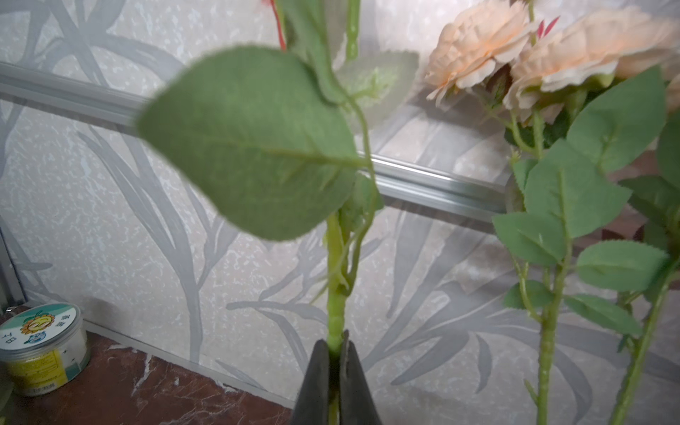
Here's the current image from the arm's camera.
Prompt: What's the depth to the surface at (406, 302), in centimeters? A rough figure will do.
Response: About 32 cm.

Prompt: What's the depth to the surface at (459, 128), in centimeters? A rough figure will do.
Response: About 24 cm.

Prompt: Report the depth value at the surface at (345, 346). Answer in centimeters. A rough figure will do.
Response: About 9 cm.

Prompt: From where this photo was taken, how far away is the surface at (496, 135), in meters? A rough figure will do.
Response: About 0.23 m.

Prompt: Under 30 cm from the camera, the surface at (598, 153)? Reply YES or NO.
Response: YES.

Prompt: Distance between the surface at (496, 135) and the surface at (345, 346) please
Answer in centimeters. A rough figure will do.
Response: About 24 cm.

